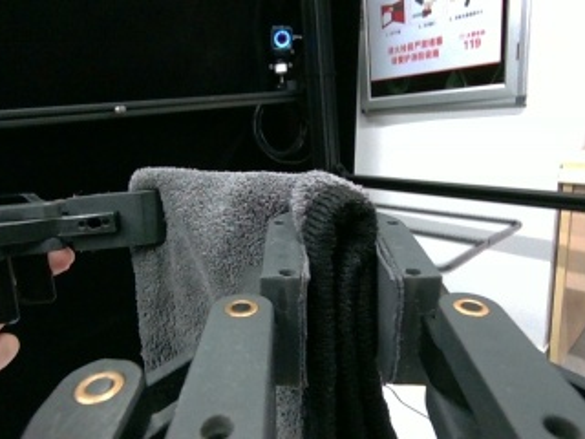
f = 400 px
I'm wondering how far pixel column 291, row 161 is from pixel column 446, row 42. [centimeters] Approximately 68.3cm
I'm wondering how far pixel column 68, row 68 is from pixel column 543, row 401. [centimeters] Approximately 120.0cm
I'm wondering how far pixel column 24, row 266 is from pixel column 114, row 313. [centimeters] Approximately 120.2cm
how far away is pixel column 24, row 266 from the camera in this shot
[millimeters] Approximately 196mm
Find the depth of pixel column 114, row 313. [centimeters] Approximately 127.9cm
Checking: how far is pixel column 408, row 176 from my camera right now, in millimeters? Approximately 1571mm
